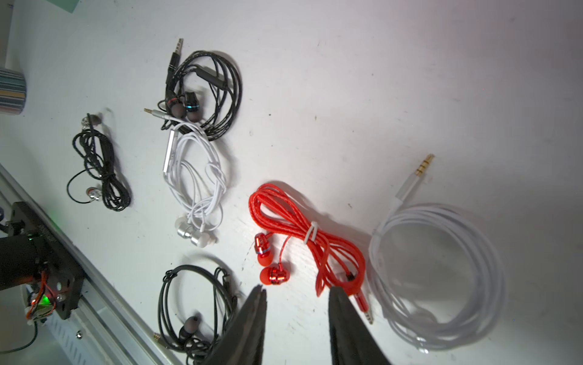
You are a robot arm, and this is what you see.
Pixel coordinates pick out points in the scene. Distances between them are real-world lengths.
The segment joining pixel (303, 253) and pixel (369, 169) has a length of three inches.
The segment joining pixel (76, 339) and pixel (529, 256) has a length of eighteen inches.
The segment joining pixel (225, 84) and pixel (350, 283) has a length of seven inches.
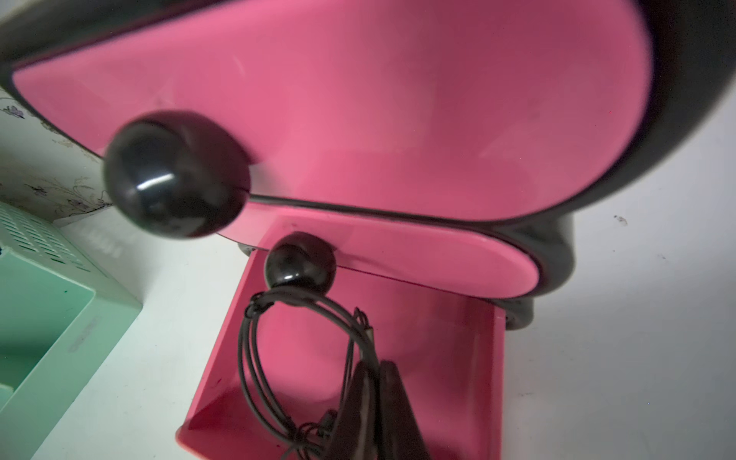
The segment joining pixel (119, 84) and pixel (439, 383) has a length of seven inches.
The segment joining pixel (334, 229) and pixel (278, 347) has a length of five inches.
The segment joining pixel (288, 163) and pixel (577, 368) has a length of seven inches.
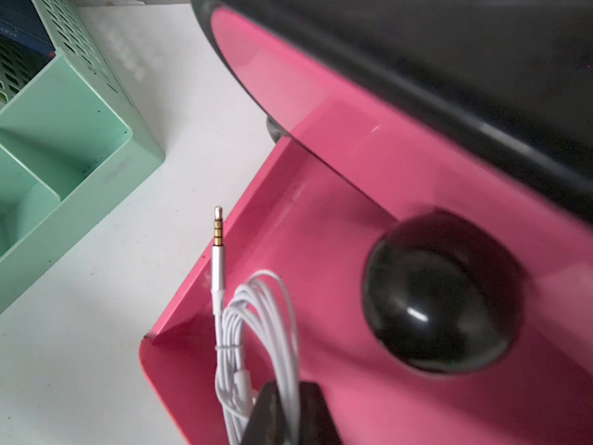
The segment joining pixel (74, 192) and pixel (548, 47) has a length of twelve inches.
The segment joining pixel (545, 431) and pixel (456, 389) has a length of one inch.
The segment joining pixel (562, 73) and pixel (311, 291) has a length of five inches.
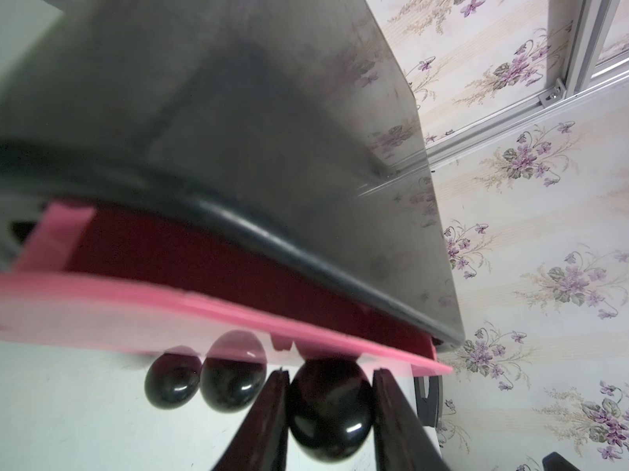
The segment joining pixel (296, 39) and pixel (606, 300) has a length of twenty-five inches.
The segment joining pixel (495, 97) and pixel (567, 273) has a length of thirteen inches.
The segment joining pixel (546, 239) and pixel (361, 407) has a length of twenty-three inches.
